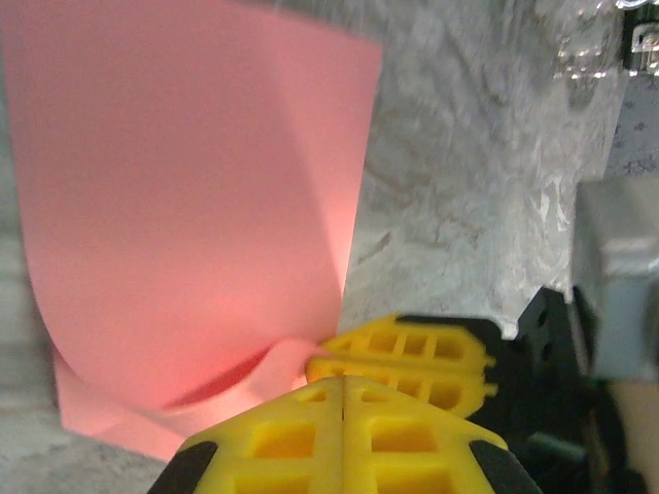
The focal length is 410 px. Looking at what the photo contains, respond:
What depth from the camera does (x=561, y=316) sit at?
0.472 ft

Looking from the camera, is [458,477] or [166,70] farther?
[166,70]

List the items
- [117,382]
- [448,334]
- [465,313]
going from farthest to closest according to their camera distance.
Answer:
[465,313], [448,334], [117,382]

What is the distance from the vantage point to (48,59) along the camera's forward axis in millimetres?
78

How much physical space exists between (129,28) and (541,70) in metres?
0.265

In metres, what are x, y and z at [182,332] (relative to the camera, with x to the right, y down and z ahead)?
(-0.042, 0.024, 0.113)

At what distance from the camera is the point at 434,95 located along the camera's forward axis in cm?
17.9

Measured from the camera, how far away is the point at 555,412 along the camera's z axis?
11.7cm

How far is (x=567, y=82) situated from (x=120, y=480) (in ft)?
1.216

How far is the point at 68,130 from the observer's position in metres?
0.083

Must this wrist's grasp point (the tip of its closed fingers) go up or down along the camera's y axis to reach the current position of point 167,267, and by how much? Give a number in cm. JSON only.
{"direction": "up", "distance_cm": 3.0}

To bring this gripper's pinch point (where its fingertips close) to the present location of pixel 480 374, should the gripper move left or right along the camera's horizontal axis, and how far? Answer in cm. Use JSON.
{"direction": "right", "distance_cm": 4.6}

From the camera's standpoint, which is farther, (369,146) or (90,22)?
(369,146)

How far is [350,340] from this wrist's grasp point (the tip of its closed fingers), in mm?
60

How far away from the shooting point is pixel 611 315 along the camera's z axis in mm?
89

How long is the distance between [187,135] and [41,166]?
0.033 meters

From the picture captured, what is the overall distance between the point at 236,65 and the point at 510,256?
263mm

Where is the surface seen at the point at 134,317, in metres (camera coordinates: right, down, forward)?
(-0.051, 0.018, 0.102)

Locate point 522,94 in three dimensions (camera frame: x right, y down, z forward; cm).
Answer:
(11.8, -9.7, 25.2)

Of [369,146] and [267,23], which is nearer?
[267,23]

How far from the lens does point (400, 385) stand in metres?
0.133

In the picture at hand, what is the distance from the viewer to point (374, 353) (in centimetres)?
14.7

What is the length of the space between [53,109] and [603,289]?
122 mm

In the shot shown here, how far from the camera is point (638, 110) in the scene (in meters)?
0.548

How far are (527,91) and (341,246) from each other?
18.8 cm

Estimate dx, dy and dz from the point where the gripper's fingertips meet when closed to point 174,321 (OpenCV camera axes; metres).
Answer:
(-0.045, -0.015, 0.017)

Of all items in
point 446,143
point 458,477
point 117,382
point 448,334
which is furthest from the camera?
point 446,143
